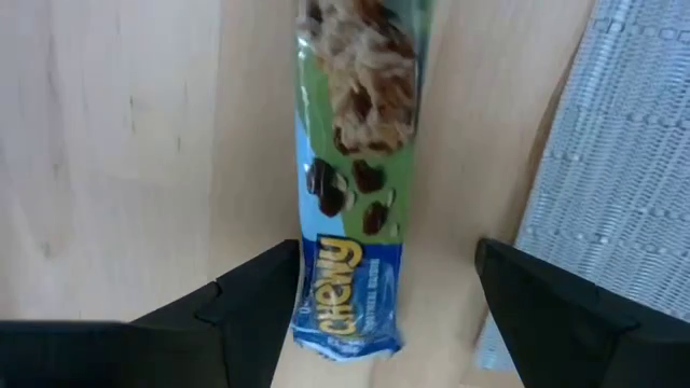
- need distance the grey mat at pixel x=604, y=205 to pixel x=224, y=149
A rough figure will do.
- 10 centimetres
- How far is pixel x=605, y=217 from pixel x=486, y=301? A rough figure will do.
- 4 centimetres
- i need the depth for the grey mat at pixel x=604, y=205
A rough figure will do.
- 9 centimetres
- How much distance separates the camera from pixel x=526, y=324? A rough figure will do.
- 8 centimetres
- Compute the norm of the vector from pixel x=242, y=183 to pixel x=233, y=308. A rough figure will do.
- 4 centimetres
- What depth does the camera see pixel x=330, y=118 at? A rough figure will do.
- 7 centimetres
